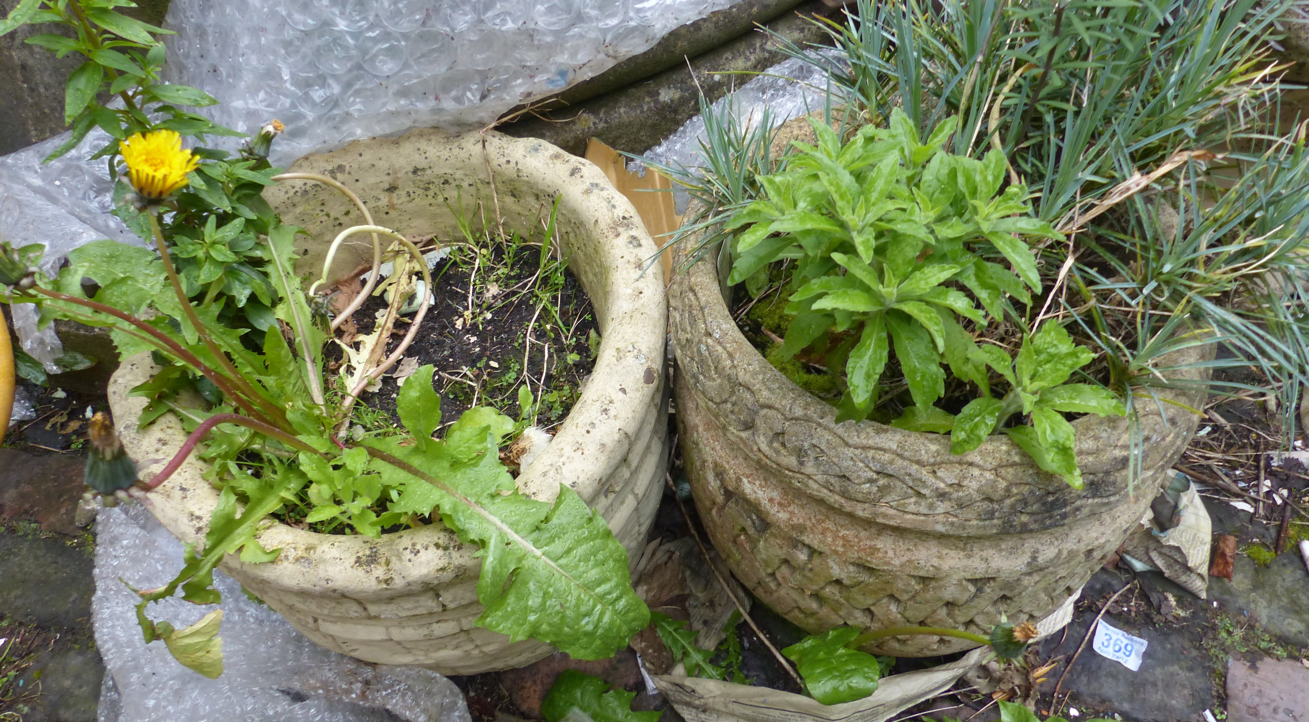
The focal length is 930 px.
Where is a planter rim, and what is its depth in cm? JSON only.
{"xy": [542, 479], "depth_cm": 50.8}
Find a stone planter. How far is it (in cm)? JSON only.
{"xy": [584, 453], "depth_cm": 51.3}
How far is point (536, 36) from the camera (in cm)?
69.3
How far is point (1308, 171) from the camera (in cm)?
46.0
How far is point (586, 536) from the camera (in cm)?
49.1
